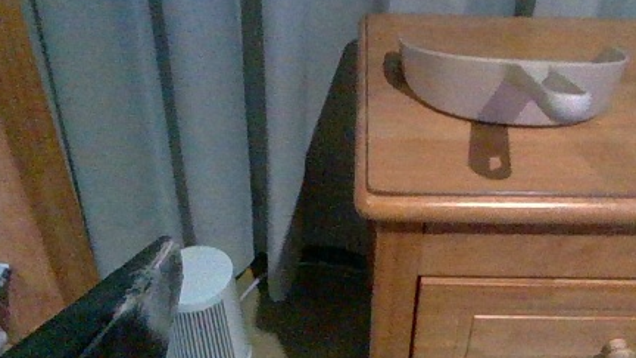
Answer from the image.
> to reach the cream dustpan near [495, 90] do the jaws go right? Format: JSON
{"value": true}
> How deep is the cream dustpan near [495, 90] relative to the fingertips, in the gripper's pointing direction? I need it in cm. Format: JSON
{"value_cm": 39.5}
